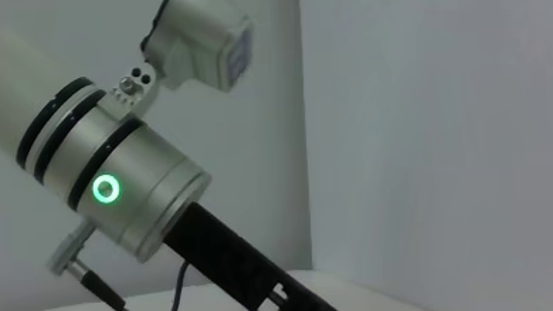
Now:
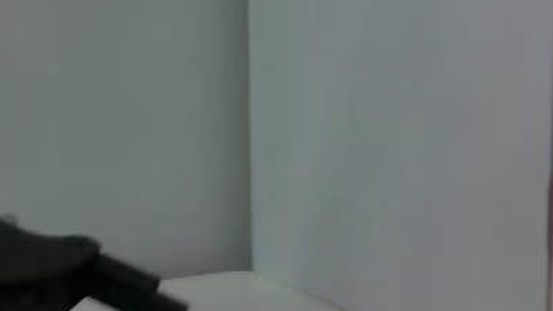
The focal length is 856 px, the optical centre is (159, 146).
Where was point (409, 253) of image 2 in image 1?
[483, 240]
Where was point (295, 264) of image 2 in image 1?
[359, 258]
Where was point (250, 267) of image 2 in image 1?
[310, 265]
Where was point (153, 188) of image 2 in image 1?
[210, 186]
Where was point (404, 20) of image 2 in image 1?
out of view
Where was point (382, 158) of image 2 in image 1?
[450, 143]
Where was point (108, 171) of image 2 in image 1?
hidden
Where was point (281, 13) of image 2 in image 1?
[336, 2]
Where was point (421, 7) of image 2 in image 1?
out of view
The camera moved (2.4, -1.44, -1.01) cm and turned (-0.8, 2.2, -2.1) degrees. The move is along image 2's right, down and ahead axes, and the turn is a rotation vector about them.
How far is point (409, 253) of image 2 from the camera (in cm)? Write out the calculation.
Match in image 1: (483, 240)
Lens distortion: small
Without the rotation = (483, 240) rotated by (0.8, -2.2, 2.1) degrees = (442, 238)
Shift in x = 442 - 409 = 33 px
Pixels from centre = 442 - 159 = 283 px
Depth = (focal length × move right - pixels from centre × move ahead) / shift = (856 × 2.4 - 283 × (-1.01)) / 33 = (2054.4 - (-285.83)) / 33 = 2340.23 / 33 = 70.9 cm
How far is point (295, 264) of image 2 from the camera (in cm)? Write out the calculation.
Match in image 1: (359, 258)
Lens distortion: small
Without the rotation = (359, 258) rotated by (0.8, -2.2, 2.1) degrees = (320, 252)
Shift in x = 320 - 295 = 25 px
Pixels from centre = 320 - 159 = 161 px
Depth = (focal length × move right - pixels from centre × move ahead) / shift = (856 × 2.4 - 161 × (-1.01)) / 25 = (2054.4 - (-162.61)) / 25 = 2217.01 / 25 = 88.7 cm
